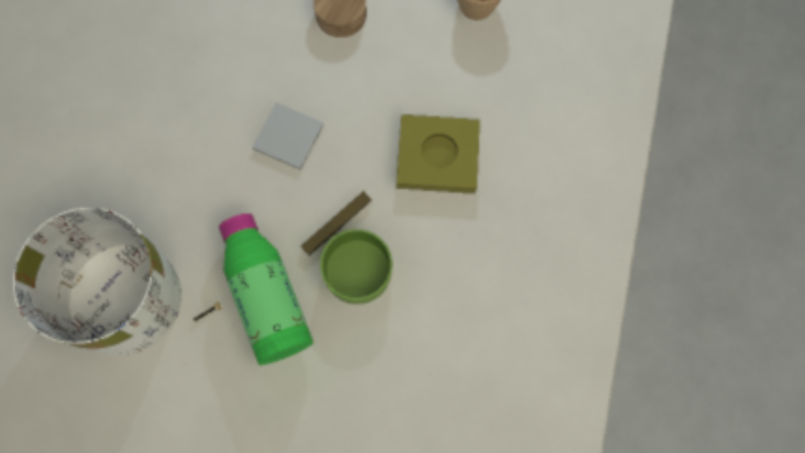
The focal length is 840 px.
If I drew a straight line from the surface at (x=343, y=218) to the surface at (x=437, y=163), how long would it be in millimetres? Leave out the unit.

94

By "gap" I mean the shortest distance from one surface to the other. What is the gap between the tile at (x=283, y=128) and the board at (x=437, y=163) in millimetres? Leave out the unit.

68

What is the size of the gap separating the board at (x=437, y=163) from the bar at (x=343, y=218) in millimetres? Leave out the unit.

24

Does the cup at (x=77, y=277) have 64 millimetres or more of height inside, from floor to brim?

yes

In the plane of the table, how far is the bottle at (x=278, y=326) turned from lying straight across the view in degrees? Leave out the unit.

67

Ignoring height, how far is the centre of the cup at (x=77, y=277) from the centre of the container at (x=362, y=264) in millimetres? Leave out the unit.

195

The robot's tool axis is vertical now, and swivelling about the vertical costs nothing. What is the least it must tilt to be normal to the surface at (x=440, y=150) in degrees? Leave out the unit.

1

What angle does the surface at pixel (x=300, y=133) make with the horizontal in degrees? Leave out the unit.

0

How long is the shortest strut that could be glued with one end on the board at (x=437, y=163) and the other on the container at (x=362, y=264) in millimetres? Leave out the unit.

51

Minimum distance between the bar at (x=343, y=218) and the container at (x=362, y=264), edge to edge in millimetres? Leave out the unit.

9

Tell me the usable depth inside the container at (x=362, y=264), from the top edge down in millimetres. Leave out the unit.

27

